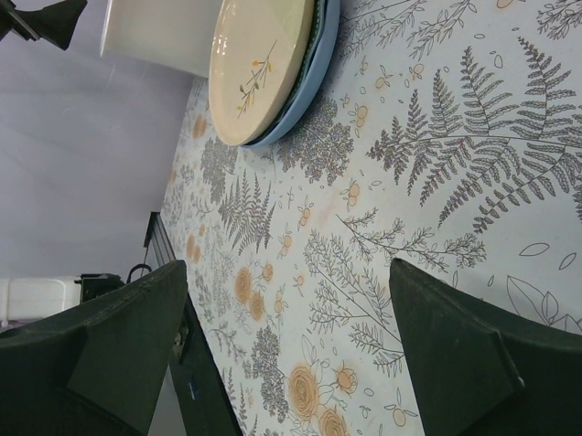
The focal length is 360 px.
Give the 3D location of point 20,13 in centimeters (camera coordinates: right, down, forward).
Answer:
(-36.6, -27.7, 48.5)

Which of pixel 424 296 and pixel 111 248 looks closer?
pixel 424 296

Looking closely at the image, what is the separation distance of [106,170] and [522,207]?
78.1 centimetres

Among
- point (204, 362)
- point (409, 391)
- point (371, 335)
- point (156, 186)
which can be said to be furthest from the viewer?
point (156, 186)

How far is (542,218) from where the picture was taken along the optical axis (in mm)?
158

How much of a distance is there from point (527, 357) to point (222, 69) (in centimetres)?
43.0

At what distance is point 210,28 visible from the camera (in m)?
0.467

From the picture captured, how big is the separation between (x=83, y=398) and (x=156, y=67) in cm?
76.0

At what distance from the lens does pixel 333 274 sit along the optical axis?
273mm

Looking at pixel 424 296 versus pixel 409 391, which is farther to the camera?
pixel 409 391

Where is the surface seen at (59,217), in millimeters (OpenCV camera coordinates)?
(-491, -2, 756)

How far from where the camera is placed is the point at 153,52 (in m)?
0.451

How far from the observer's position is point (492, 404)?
2.83 inches

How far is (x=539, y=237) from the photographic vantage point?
6.20 inches

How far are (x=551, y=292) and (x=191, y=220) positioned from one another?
52.7 cm

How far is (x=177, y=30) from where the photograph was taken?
0.448 meters

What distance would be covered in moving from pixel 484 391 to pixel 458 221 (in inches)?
5.17

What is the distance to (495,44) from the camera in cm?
18.8

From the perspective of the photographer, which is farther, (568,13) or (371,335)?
(371,335)

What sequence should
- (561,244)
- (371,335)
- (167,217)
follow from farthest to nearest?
(167,217)
(371,335)
(561,244)

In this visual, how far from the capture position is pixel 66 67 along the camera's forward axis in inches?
25.75

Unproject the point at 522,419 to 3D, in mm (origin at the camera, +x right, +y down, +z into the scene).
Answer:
(43, 37, 66)

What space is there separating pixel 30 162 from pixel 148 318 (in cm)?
75.8
